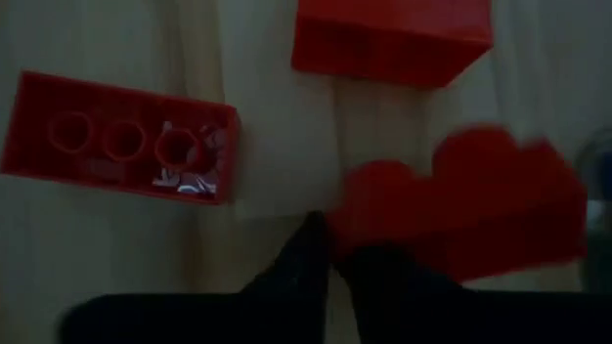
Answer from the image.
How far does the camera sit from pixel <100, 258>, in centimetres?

11.5 centimetres.

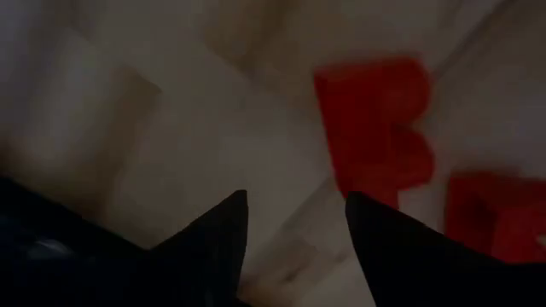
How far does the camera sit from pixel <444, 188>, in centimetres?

15.9 centimetres.

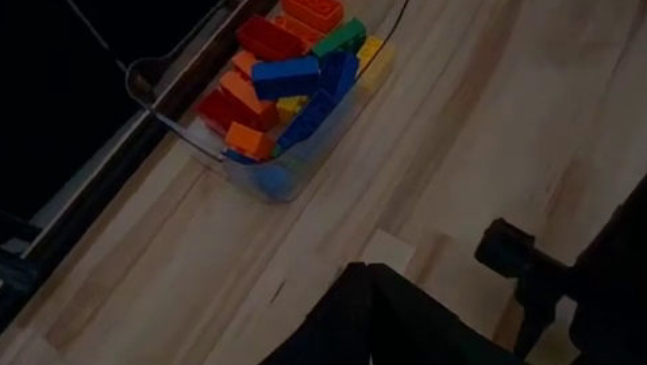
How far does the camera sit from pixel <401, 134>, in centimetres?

47.9 centimetres.

